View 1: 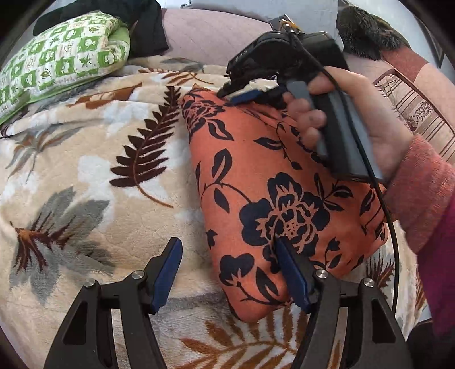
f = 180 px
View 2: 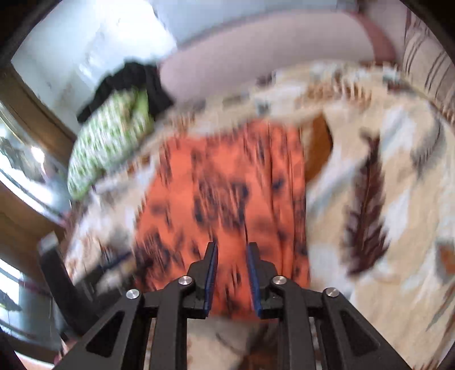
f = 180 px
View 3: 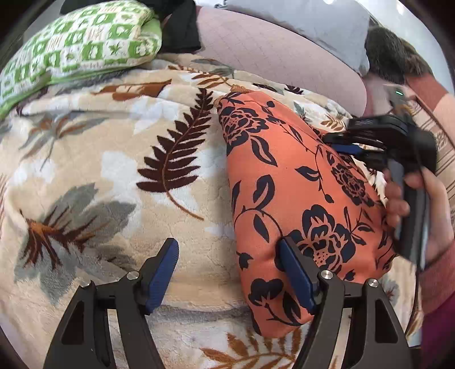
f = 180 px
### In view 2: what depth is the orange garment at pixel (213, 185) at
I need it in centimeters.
21 cm.

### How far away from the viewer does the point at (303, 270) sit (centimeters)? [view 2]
13 cm.

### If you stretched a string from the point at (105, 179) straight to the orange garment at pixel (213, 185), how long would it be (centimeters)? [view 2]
53 cm.

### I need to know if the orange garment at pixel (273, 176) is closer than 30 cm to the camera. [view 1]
Yes.

